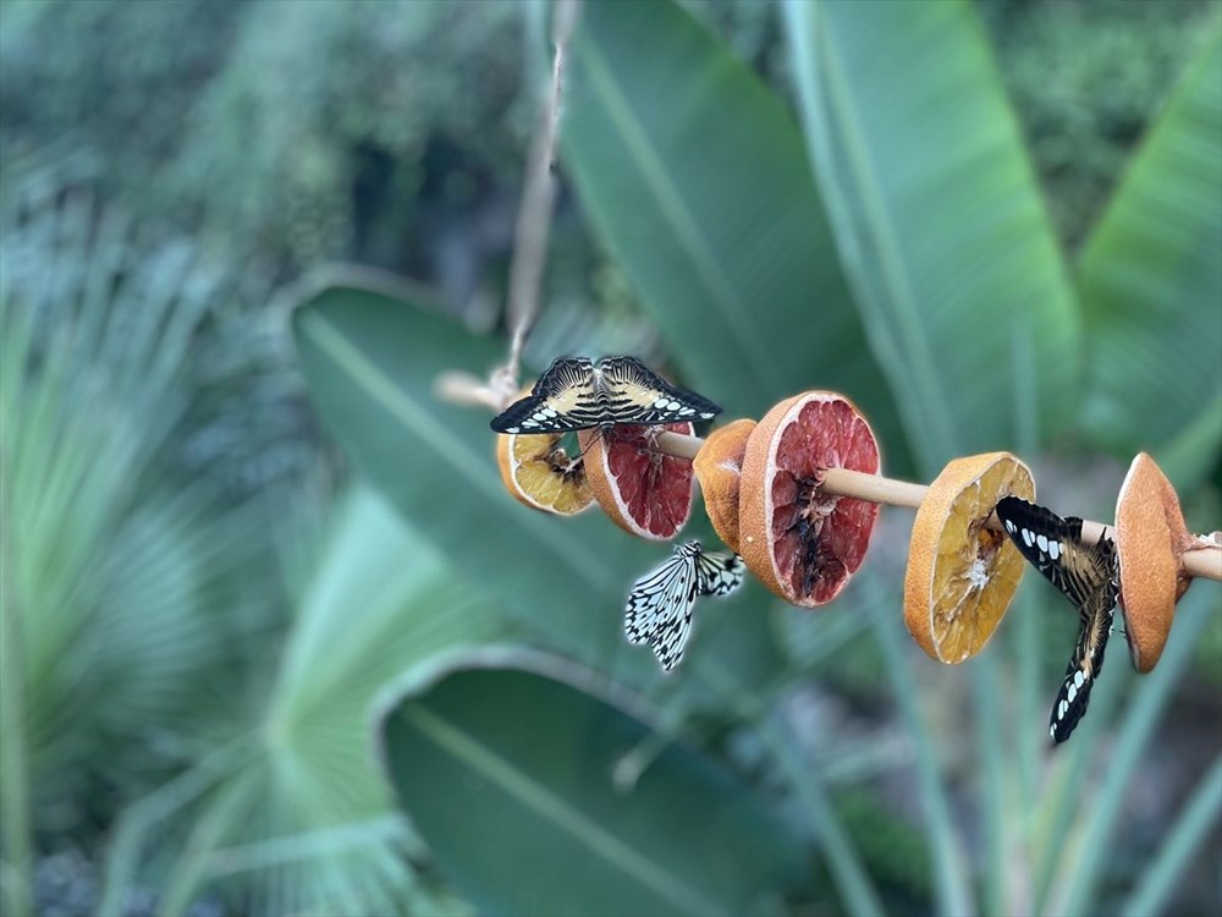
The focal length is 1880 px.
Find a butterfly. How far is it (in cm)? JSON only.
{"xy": [1078, 587], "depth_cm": 70.3}
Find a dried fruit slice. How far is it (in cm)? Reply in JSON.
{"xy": [1150, 558], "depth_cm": 69.0}
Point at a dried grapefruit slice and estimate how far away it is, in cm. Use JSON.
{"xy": [794, 501], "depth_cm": 78.6}
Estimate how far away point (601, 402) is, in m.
0.80
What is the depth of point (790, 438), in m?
0.78
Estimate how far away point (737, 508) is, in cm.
78.6
